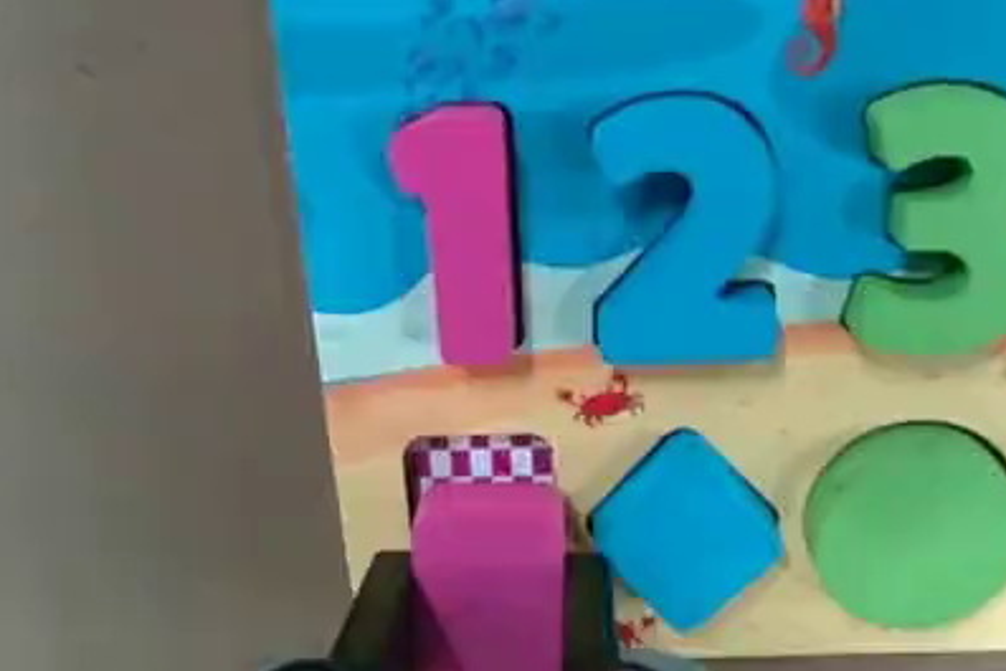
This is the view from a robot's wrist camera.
### Which way would a fan aimed from the green circle @ <916, 512> at the pink block @ <487, 540> push the air, left or right as seen by the camera?
(A) right
(B) left
B

### If you kept only the pixel columns with index above width / 2, would the green circle @ <916, 512> still be visible?
(A) no
(B) yes
B

### Which object has less sideways clearance from the picture's right border, the pink block @ <487, 540> or the blue diamond @ <685, 533>?
(A) the blue diamond
(B) the pink block
A

### Does the blue diamond @ <685, 533> come before or after the image centre in a right-to-left scan?
(A) before
(B) after
A

